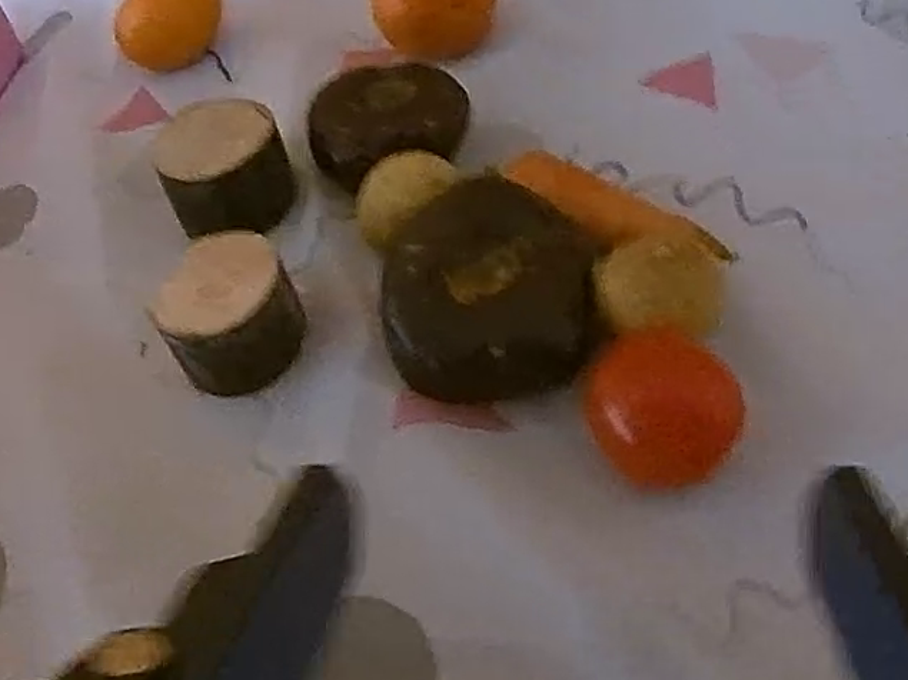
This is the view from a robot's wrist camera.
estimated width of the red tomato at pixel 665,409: 3.0 centimetres
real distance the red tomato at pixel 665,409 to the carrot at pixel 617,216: 5.8 centimetres
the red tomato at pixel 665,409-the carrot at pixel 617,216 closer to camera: the red tomato
